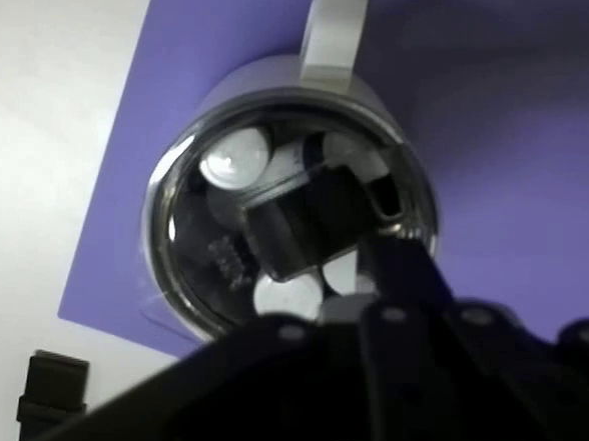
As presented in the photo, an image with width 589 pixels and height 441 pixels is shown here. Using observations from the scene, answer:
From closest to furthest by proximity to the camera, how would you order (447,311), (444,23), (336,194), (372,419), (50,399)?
(372,419), (447,311), (336,194), (444,23), (50,399)

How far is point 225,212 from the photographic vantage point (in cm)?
21.2

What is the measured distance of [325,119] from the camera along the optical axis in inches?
7.84

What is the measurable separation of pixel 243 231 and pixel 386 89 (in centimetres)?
11.4

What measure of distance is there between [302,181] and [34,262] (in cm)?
16.8

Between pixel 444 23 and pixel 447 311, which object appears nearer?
pixel 447 311

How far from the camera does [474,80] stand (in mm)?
295

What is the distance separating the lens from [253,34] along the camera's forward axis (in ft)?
0.947

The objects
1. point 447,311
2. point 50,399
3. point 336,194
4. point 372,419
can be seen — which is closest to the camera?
point 372,419

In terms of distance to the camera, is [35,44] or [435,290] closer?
[435,290]

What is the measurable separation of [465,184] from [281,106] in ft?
0.447

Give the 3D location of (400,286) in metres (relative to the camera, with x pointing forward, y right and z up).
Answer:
(0.144, 0.020, -0.013)

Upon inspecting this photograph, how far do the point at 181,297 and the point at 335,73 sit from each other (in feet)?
0.260

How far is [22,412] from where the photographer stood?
0.341m

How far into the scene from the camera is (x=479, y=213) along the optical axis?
1.027 ft

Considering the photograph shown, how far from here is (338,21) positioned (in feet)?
0.690

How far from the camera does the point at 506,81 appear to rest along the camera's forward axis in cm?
29.5

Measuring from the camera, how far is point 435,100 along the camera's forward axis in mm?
298

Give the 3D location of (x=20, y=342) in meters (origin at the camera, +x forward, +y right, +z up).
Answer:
(0.333, -0.126, -0.056)

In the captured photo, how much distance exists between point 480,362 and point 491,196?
20.5cm

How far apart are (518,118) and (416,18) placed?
5.9 centimetres

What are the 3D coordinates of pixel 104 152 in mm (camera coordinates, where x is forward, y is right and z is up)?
(304, -80, 29)

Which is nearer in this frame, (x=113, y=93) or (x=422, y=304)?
(x=422, y=304)
